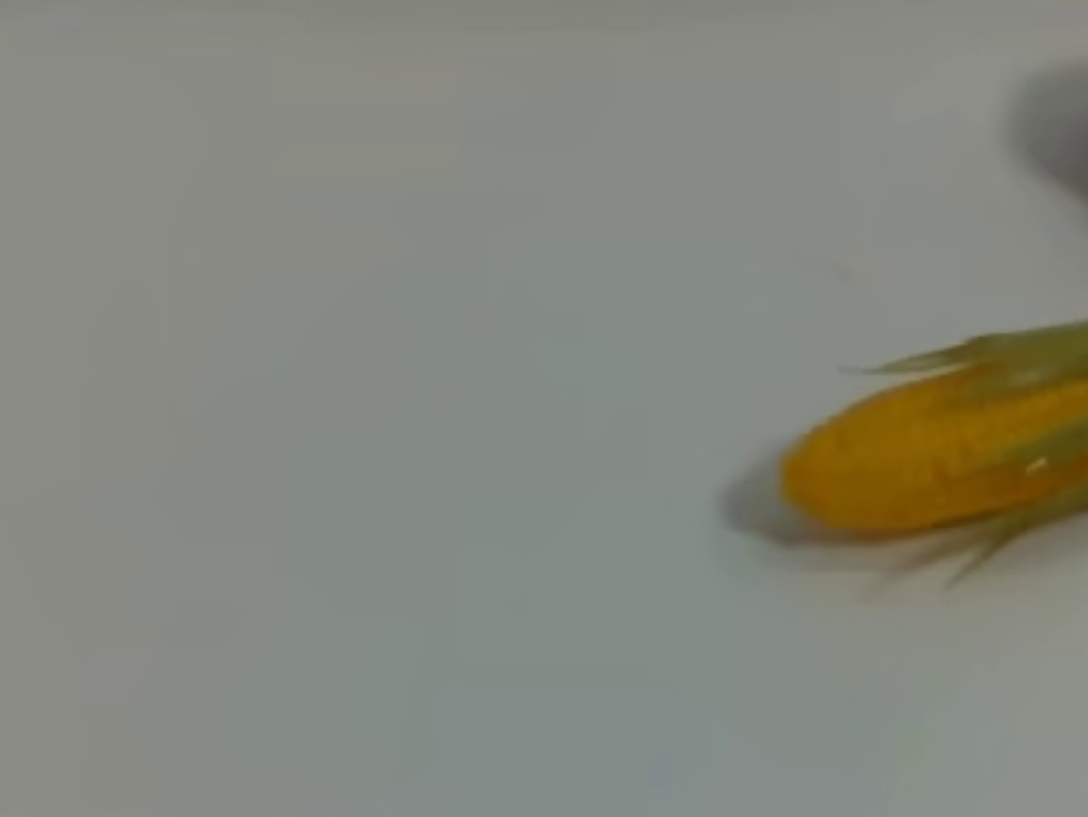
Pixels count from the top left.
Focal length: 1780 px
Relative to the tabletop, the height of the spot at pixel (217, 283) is 0.0 inches.
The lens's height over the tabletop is 12.9 inches.
